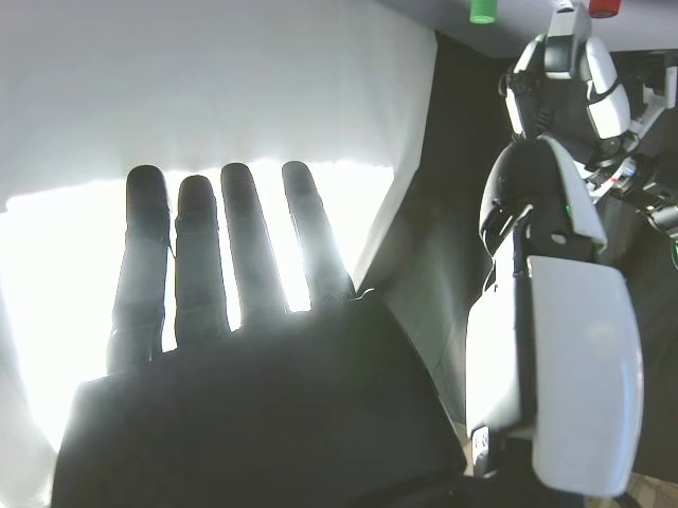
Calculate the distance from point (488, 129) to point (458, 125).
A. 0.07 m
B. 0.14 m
A.

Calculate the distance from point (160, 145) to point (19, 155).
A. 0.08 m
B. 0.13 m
A.

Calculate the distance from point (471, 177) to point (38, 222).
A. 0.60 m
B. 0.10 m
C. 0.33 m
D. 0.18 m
A.

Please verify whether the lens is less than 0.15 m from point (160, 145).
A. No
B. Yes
A.

